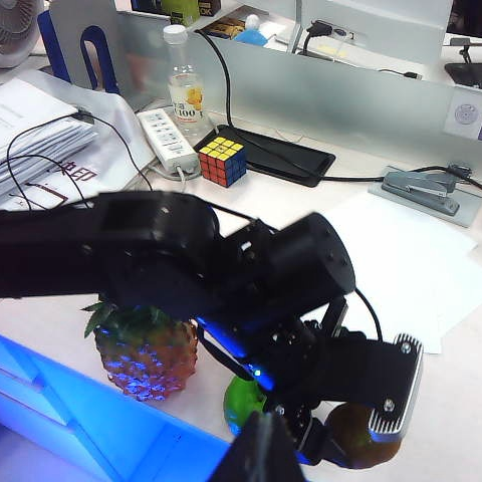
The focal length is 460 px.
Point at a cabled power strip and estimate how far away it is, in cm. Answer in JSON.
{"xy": [173, 150], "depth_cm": 81.8}
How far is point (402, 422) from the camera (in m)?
0.295
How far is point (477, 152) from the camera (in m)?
0.808
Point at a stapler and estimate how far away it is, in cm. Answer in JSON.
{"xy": [427, 190], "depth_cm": 77.4}
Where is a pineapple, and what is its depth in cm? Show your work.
Location: (146, 346)
Opposite edges: (98, 348), (195, 358)
Span in pixels = √((195 − 98)² + (358 − 348)²) = 98 px
Physical span ≈ 10.4 cm
Distance = focal length × physical span / span in pixels = 460 × 10.4 / 98 = 48.8 cm
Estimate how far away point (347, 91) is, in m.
0.844
